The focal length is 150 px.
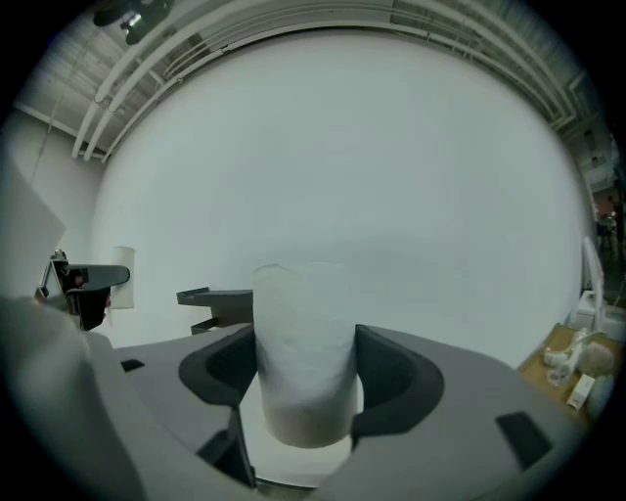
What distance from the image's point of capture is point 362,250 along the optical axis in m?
0.258

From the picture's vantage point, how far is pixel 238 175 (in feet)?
0.969

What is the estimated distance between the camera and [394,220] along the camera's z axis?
25.4cm

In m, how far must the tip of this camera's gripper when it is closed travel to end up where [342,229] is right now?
0.192

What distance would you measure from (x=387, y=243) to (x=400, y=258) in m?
0.038

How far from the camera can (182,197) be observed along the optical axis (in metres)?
0.319

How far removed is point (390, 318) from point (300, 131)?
440mm

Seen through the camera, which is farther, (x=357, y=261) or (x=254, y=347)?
(x=357, y=261)

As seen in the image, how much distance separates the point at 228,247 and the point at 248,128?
30.6 cm

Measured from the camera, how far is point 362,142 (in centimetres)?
26.9

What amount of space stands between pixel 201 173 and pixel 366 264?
46.0 cm

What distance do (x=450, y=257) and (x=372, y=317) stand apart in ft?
0.673

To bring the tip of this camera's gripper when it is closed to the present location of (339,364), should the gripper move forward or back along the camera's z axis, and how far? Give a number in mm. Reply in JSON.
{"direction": "back", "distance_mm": 34}

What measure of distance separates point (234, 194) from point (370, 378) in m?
0.365

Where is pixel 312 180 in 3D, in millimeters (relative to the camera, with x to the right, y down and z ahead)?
(0, -138, 273)

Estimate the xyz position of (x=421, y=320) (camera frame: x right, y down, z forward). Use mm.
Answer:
(215, 138, 239)

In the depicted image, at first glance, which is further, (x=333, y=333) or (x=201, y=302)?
(x=201, y=302)

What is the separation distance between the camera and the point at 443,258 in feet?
0.791

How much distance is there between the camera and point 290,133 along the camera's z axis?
0.288 metres

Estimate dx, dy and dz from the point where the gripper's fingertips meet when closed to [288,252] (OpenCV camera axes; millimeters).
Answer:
(-39, -49, 167)

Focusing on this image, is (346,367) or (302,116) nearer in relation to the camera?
(346,367)

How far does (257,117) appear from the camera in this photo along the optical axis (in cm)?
29.5

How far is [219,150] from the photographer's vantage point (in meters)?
0.306

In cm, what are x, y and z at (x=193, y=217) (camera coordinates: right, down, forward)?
(-29.9, -8.3, 30.7)

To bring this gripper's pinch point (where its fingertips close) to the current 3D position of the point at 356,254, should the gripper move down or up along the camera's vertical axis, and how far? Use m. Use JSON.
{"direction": "up", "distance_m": 0.046}

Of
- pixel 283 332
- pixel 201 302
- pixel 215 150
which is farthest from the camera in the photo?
pixel 215 150

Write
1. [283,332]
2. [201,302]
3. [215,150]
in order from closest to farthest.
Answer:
[283,332] → [201,302] → [215,150]
